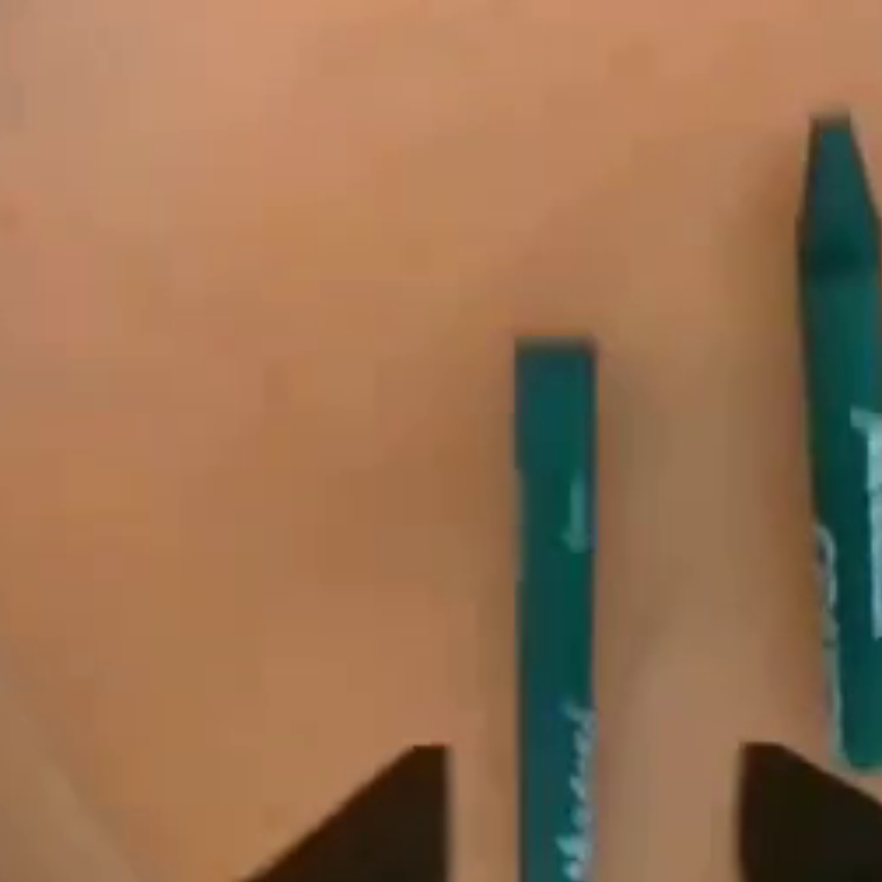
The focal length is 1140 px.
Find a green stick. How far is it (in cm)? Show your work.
Position in the image: (841, 232)
Edges: (833, 119), (870, 769)
Span in pixels = √((870 − 833)² + (769 − 119)²) = 651 px
Physical span ≈ 6.4 cm
Distance from the camera = focal length × physical span ÷ span in pixels = 1140 × 6.4 ÷ 651 = 11.2 cm
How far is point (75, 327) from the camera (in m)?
0.114
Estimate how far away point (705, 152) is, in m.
0.104
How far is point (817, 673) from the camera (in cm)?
12.4
